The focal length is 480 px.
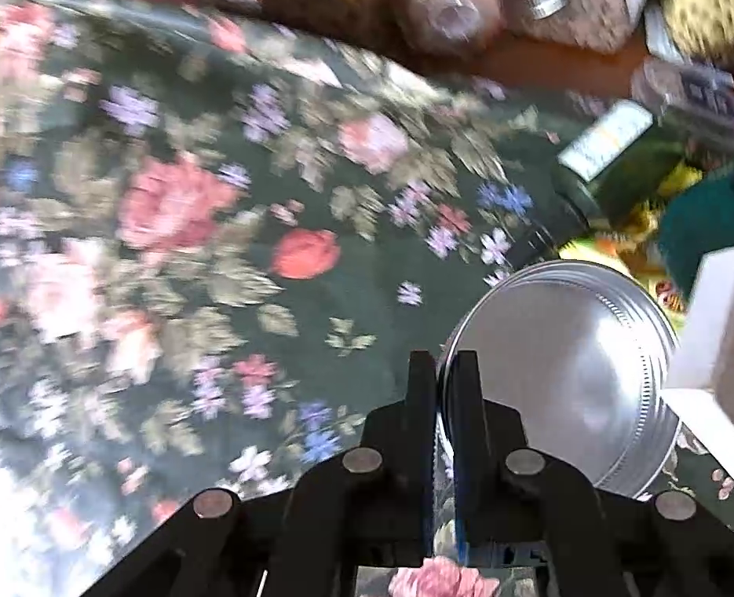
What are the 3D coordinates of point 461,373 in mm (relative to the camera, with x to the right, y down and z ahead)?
(22, 18, 110)

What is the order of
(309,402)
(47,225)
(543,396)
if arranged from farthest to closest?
1. (47,225)
2. (309,402)
3. (543,396)

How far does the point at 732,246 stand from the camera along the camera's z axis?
154mm

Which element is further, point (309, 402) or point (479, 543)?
point (309, 402)

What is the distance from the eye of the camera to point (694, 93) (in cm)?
21.3

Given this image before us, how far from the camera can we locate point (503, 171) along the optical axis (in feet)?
0.735

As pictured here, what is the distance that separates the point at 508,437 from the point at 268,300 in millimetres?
141

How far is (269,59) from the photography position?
0.200 metres

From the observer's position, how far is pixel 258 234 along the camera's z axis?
222 mm

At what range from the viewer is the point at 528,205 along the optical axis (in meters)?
0.217

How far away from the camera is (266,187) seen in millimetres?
230

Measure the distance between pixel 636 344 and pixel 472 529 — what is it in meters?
0.092

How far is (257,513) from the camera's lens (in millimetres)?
77

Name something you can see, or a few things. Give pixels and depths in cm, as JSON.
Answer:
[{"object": "metal lid", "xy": [560, 368], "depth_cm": 13.6}]

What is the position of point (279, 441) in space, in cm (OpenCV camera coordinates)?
(-3.7, 5.8, 18.9)

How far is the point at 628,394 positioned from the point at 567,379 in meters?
0.021

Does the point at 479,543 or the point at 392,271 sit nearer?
the point at 479,543

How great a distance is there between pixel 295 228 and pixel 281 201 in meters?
0.017
